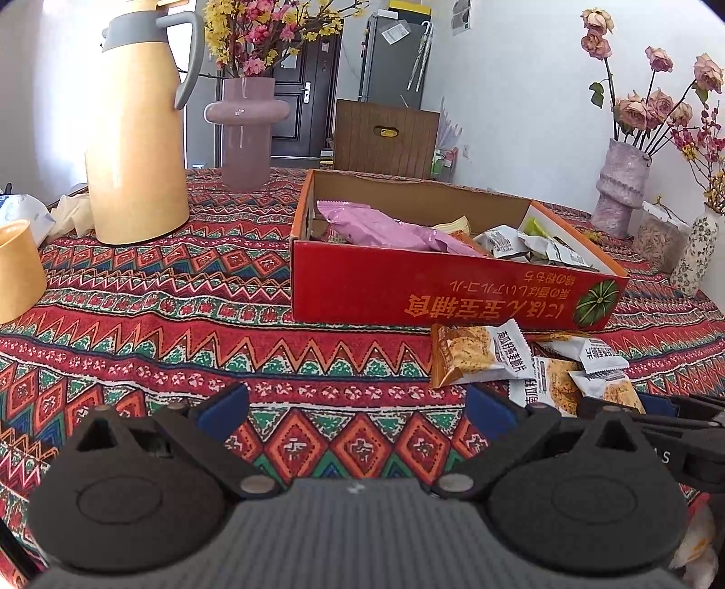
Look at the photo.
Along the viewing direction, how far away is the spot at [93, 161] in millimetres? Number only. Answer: 280
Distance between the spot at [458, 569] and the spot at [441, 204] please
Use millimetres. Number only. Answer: 447
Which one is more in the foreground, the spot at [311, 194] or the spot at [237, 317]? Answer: spot at [237, 317]
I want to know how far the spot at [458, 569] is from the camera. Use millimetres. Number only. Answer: 37
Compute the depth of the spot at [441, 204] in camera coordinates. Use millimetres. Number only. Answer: 438
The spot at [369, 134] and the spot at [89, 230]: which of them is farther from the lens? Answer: spot at [369, 134]
